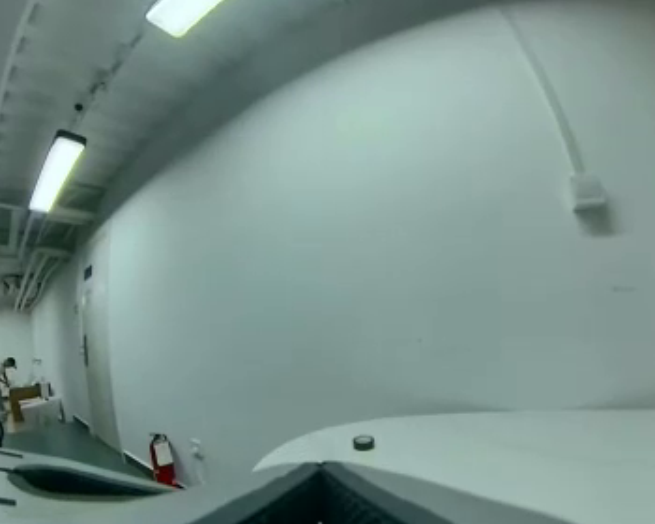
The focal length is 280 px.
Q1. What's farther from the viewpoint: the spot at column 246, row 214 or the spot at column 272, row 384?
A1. spot at column 246, row 214

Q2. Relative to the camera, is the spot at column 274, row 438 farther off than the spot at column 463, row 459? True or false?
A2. True

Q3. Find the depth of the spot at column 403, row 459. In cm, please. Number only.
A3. 47.1

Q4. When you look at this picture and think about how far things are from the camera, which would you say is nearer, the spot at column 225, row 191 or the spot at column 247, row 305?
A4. spot at column 247, row 305

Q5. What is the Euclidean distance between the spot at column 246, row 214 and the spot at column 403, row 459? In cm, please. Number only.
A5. 113.3

